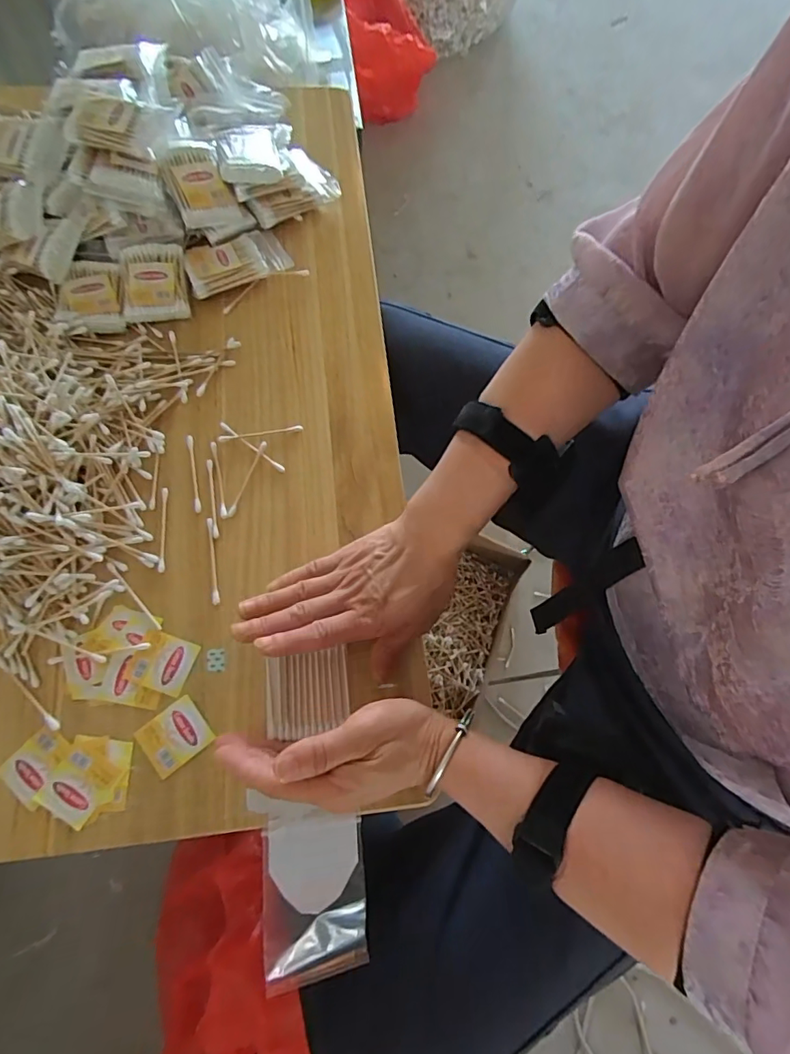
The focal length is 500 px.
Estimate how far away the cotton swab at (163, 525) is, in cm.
41.8
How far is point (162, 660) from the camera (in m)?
0.38
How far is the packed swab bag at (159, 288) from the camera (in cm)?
47.7
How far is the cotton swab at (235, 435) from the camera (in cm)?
45.0
